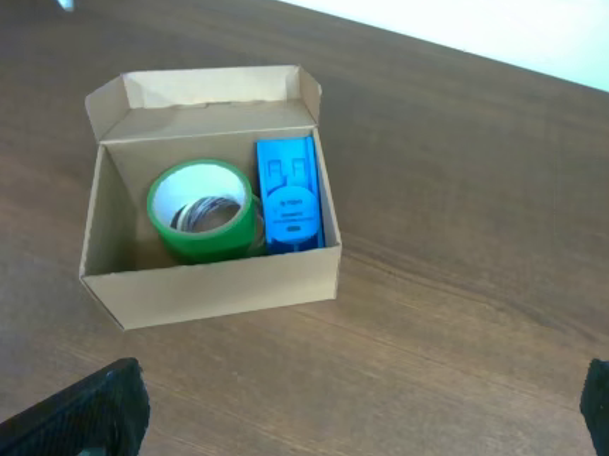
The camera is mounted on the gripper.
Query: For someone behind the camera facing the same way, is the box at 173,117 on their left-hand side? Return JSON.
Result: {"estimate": "yes"}
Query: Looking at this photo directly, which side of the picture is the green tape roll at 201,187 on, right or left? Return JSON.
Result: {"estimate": "left"}
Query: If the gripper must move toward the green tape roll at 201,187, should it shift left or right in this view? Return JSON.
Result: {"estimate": "left"}
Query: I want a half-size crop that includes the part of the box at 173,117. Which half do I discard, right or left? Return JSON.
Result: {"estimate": "right"}
